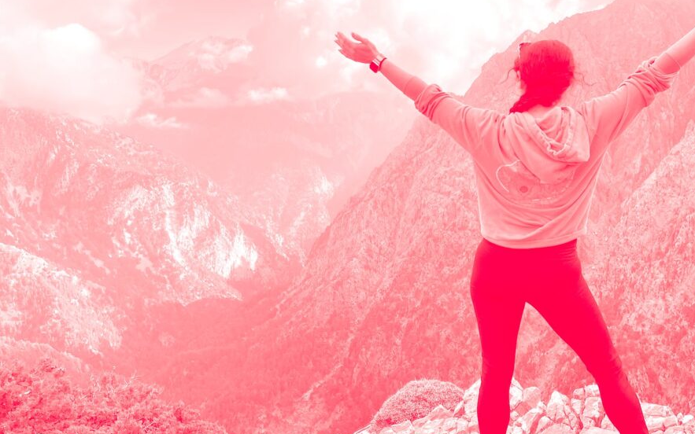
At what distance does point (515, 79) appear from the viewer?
157 inches

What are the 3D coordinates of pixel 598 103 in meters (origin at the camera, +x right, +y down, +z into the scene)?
(1.78, -0.81, 3.61)

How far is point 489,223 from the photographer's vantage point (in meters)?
3.96

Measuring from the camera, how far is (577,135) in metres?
3.48

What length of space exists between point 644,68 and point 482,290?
6.73 feet

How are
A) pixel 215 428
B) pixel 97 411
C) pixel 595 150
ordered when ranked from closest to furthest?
pixel 595 150 → pixel 97 411 → pixel 215 428

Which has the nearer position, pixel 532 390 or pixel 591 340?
pixel 591 340

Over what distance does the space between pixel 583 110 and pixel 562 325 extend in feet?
5.54

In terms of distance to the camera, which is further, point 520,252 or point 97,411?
point 97,411

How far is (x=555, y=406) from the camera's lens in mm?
8861

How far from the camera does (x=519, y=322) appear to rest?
4.30 m

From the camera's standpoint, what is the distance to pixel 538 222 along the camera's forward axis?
370 cm

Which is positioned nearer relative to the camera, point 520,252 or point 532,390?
point 520,252

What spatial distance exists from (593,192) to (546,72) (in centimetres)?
100

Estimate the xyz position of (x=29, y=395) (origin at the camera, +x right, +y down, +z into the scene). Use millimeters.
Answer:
(-13624, 7681, 21576)

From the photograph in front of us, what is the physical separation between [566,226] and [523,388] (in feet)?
29.4

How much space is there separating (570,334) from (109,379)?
32.5m

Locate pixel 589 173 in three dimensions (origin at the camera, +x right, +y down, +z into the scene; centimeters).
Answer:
(178, -32, 374)

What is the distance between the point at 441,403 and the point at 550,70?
1047cm

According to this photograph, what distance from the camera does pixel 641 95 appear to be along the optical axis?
3.68 m

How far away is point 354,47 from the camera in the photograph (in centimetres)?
423

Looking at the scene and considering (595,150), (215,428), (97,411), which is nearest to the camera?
(595,150)

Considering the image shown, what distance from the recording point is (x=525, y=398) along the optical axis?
9957mm
